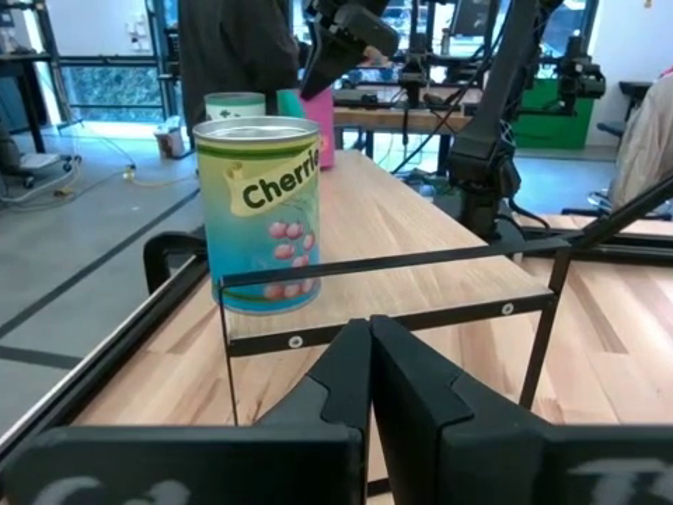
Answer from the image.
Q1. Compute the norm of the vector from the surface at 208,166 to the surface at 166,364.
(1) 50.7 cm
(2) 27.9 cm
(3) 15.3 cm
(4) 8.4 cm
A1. 2

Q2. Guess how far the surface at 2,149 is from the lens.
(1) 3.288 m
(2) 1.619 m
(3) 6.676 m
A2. 1

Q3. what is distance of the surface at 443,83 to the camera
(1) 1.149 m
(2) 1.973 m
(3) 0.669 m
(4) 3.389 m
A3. 2

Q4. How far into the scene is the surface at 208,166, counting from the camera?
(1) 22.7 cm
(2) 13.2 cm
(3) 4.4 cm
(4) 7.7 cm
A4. 1

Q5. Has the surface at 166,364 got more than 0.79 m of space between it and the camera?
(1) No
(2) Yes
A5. 1

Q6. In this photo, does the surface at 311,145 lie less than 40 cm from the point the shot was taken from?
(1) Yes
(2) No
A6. 1

